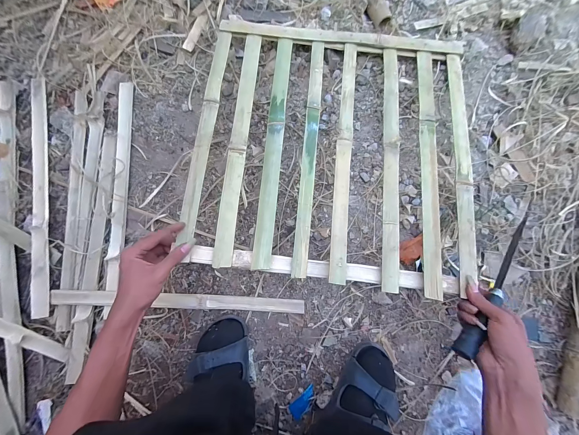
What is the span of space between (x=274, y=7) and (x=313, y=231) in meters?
0.50

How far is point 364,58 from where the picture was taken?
519 mm

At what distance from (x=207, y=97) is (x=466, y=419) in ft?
2.46

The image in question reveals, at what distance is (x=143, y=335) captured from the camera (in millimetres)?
489

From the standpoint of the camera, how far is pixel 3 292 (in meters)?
0.49

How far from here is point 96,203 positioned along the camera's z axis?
0.51 m

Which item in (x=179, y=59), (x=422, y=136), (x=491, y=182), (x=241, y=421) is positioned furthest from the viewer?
(x=179, y=59)

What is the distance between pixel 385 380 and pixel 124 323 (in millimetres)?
444

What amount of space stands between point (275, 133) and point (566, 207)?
574 mm

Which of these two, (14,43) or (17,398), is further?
(14,43)

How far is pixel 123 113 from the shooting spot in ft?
1.72

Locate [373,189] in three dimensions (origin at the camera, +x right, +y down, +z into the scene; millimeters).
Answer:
(173, -57, 502)

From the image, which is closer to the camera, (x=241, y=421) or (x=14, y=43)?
(x=241, y=421)

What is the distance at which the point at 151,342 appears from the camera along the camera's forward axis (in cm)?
48.8

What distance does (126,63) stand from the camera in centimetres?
53.7

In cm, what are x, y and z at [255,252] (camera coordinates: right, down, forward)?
(-5.3, 5.5, 38.8)

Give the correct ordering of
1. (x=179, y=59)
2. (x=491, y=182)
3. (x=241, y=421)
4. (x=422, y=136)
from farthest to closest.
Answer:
1. (x=179, y=59)
2. (x=491, y=182)
3. (x=422, y=136)
4. (x=241, y=421)

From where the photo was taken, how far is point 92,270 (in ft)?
1.63

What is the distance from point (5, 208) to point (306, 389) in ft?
2.35

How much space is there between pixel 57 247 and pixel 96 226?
0.09 metres

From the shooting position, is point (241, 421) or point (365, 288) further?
point (365, 288)

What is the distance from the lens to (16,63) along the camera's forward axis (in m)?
0.55

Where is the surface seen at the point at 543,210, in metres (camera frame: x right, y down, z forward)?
(0.490, -0.014, 0.471)
